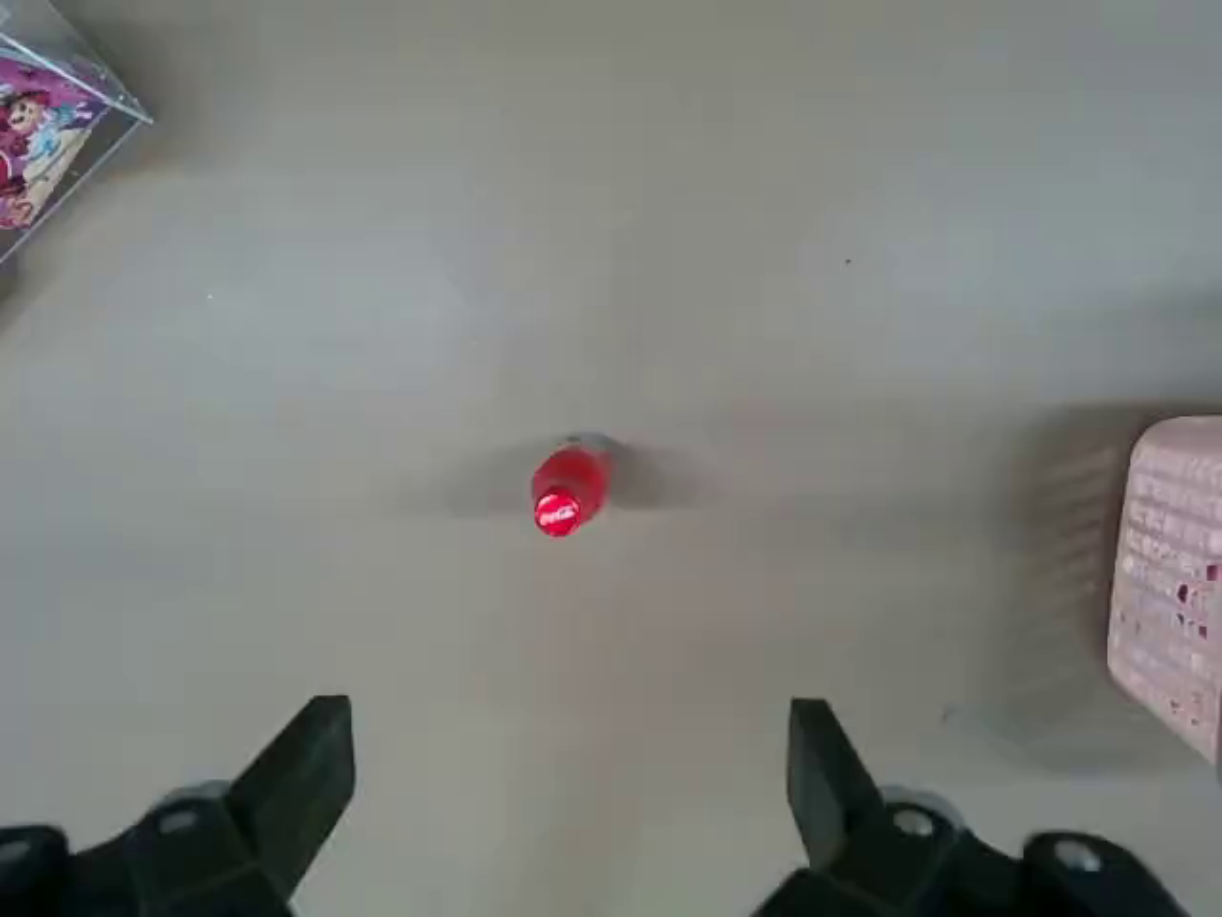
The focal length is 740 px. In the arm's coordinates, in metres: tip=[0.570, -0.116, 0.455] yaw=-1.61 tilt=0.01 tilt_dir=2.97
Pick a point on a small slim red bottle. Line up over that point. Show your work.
Small slim red bottle: at (569, 482)
Going straight down, the gripper lands at: (614, 454)
Offset right in the picture: about -0.025 m
Offset up in the picture: about -0.001 m
Picture right, in the arm's axes = (cos(yaw), sin(yaw)) = (cos(-1.61), sin(-1.61)) = (-0.039, -0.999)
Picture up, in the arm's axes = (-sin(yaw), cos(yaw)) = (0.999, -0.039)
Move = offset right * picture right + offset up * picture up = -0.025 * (-0.039, -0.999) + (-0.001) * (0.999, -0.039) = (0.000, 0.025) m
New position = tip + move = (0.570, -0.116) + (0.000, 0.025) = (0.570, -0.091) m
Length of the move = sqrt(0.000^2 + 0.025^2) = 0.025 m
Lined up before the move (within 0.02 m)? 0.025 >= 0.02, so no
